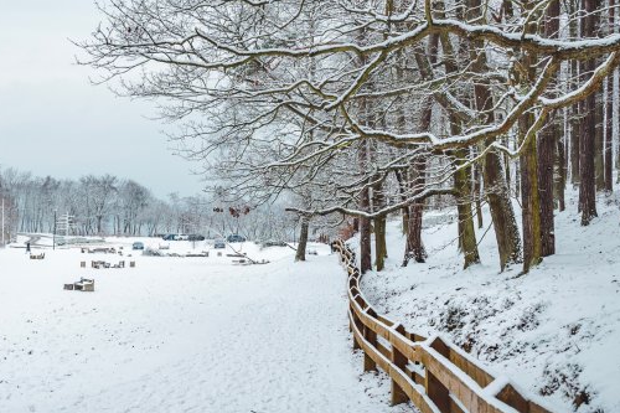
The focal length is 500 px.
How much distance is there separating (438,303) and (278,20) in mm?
7431

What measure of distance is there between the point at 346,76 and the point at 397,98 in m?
4.77

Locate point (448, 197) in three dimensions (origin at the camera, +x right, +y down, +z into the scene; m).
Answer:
(4.26, -0.36, 17.48)

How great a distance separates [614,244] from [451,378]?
10.3 m

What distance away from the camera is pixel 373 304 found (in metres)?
15.8

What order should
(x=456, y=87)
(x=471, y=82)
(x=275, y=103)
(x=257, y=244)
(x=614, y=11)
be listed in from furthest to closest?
(x=257, y=244) → (x=614, y=11) → (x=456, y=87) → (x=471, y=82) → (x=275, y=103)

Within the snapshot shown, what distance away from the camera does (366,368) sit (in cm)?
939

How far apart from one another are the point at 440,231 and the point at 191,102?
26492mm

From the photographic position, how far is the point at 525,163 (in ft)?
37.8

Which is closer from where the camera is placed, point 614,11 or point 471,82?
point 471,82

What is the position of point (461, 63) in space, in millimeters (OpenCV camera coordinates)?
(3217, -3182, 11735)

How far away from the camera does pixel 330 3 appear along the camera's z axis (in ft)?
25.2

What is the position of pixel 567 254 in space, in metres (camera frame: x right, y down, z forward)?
(5.44, 0.98, 12.46)

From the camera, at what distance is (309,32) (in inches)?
304

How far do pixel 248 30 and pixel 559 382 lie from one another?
5.51m

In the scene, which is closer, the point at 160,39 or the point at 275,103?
the point at 160,39

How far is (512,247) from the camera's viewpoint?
12932mm

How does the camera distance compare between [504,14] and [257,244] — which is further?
[257,244]

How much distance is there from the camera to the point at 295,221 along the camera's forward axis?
15.7 metres

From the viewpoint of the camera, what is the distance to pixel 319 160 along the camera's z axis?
8519mm

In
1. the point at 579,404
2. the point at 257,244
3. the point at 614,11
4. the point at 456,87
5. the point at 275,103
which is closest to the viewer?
the point at 579,404

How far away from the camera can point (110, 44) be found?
5894 mm

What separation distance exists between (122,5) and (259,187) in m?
3.94
